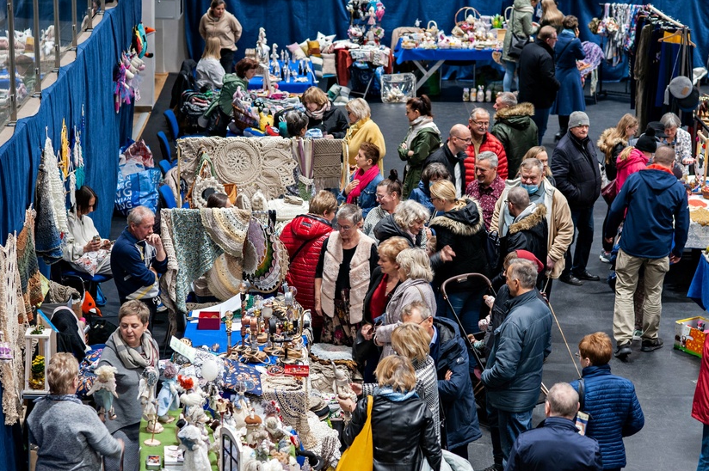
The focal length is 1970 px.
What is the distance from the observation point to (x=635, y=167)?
54.8ft

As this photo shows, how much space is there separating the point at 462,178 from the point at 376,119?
11.1m

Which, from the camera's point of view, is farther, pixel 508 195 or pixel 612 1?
pixel 612 1

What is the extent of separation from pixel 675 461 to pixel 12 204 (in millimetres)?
4459

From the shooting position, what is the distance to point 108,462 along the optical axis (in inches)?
408

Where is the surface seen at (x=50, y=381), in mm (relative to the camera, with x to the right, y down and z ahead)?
(-1463, 702, 9465)

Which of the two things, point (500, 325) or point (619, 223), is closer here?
point (500, 325)

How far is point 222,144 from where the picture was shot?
17.2 metres

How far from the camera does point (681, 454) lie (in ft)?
41.5

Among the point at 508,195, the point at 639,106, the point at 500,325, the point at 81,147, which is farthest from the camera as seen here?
the point at 639,106

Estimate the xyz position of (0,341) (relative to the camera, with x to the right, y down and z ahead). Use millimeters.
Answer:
(-1887, 566, 10489)

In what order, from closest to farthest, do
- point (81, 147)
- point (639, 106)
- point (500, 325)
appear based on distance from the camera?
point (500, 325)
point (81, 147)
point (639, 106)

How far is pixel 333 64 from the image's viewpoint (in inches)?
1165

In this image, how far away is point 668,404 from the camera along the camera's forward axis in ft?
45.4

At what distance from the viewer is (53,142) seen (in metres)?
13.8

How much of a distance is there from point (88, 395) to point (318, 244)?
279 centimetres

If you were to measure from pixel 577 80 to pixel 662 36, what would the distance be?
1682 millimetres

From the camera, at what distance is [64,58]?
15768 millimetres

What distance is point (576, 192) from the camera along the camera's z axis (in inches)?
659

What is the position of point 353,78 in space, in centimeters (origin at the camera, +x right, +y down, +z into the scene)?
(-2, -233, 2925)

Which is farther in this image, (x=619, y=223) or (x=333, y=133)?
(x=333, y=133)

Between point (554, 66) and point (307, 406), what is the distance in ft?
38.2

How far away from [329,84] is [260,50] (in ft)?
16.5
